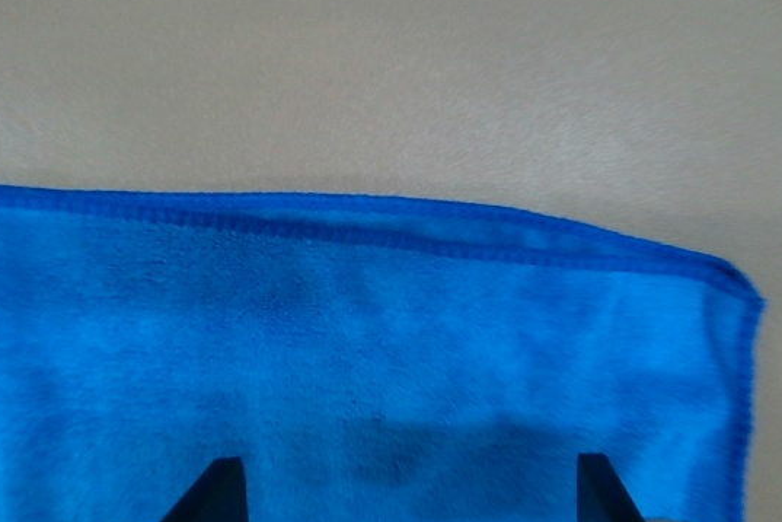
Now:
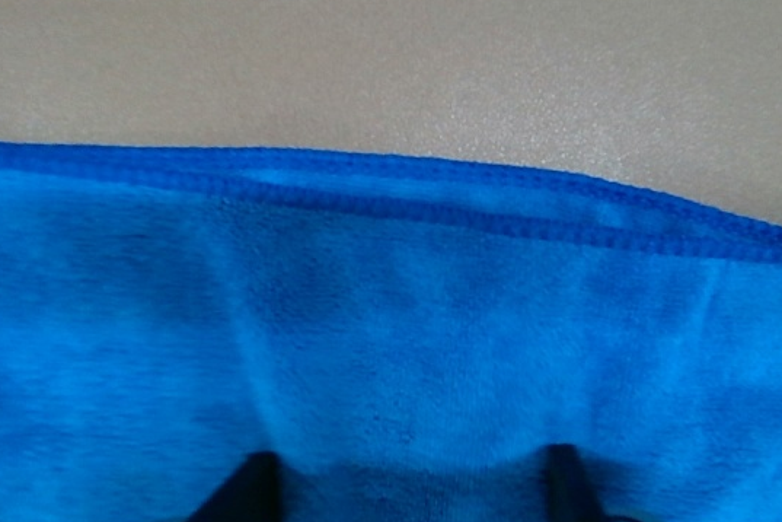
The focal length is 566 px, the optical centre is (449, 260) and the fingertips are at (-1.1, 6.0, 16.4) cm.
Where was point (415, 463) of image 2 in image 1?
[386, 436]
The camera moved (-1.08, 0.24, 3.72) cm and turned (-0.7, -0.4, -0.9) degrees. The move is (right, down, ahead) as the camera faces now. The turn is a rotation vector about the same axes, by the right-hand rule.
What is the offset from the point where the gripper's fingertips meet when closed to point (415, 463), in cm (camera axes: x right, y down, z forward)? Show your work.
Match in image 1: (386, 436)
Lens distortion: small
Without the rotation = (386, 436) rotated by (0.7, 0.4, 0.9) degrees = (388, 427)
Parallax in y = 427 - 463 = -36 px
Pixels from centre = 427 - 260 = 167 px
Depth = (focal length * move down - pixels from centre * move ahead) / parallax = (566 * 0.24 - 167 * 3.72) / (-36) = (135.84 - 621.24) / (-36) = -485.4 / (-36) = 13.5 cm
Right of the camera = (x - centre x) * depth / focal length = (415 - 449) * 13.5 / 566 = -0.8 cm
Down from the camera = (y - centre y) * depth / focal length = (463 - 260) * 13.5 / 566 = 4.8 cm
Offset = (right, down, depth) - fingertips = (-0.8, 4.8, 13.5) - (-1.1, 6.0, 16.4) = (0.3, -1.2, -2.9) cm
Is that point where the fingertips would close? maybe
